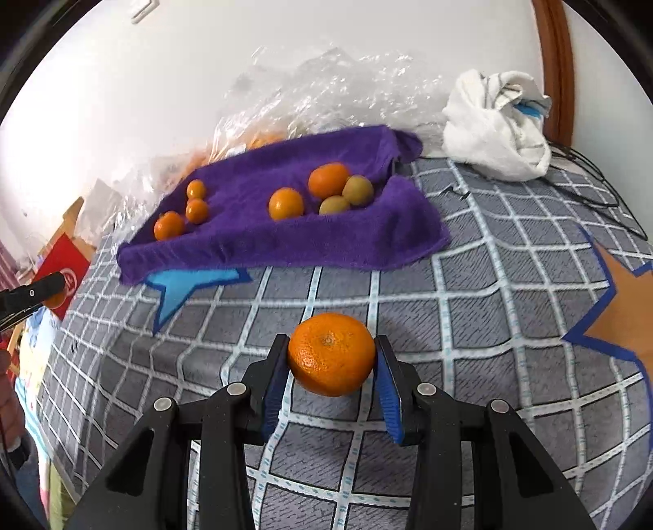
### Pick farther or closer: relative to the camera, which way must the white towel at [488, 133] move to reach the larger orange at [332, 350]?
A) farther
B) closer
B

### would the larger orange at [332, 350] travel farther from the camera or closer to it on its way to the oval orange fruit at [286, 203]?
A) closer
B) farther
B

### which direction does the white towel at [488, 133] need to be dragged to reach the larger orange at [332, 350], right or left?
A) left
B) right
A

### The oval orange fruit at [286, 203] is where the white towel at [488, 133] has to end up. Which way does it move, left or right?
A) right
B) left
B

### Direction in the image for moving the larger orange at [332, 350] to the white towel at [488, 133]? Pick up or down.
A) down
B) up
B

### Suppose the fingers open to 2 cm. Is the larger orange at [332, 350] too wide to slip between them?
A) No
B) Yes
B

